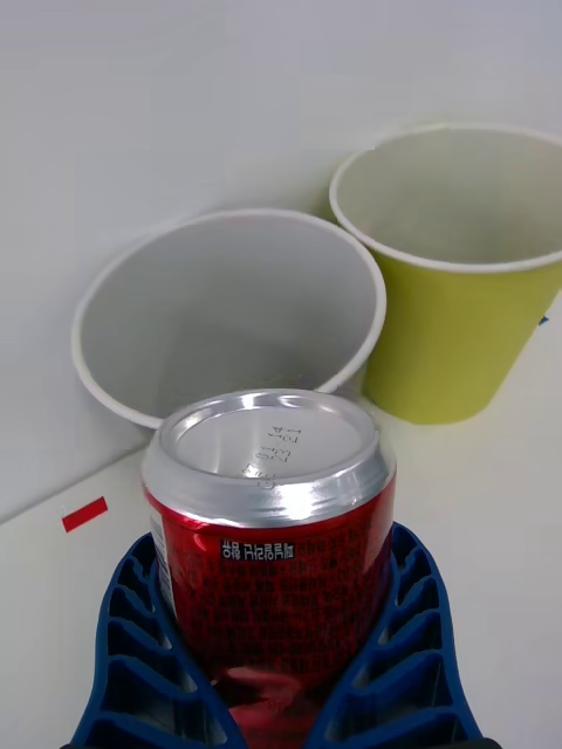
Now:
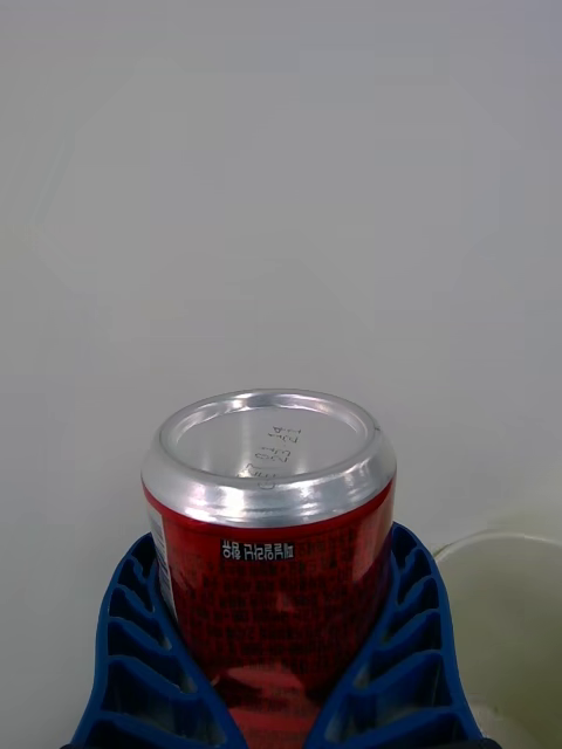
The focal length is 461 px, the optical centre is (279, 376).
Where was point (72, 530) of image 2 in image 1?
out of view
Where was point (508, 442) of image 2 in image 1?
[415, 12]
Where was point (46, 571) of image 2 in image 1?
out of view
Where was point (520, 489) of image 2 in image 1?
[433, 77]
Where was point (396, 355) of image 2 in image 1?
out of view
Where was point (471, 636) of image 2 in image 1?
[403, 249]
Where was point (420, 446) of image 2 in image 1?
[317, 8]
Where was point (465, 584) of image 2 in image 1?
[390, 192]
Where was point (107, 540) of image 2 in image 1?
[20, 99]
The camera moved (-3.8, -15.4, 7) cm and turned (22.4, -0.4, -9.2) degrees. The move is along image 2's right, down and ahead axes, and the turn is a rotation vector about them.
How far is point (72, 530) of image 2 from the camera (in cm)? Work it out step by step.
Same point in image 1: out of view, so can't triangulate
Estimated depth ≈ 22.8 cm
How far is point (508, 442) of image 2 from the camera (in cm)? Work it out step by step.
Same point in image 1: (415, 12)
Lens distortion: small
Without the rotation = (415, 12) rotated by (-22.4, 0.4, 9.2) degrees = (428, 264)
Disparity in y = 264 - 442 = -178 px
Pixels from centre = 264 - 376 = -112 px
Depth = (focal length × move down - pixels from centre × move ahead) / disparity = (461 × (-15.4) - (-112) × 7) / (-178) = (-7099.4 - (-784)) / (-178) = -6315.4 / (-178) = 35.5 cm
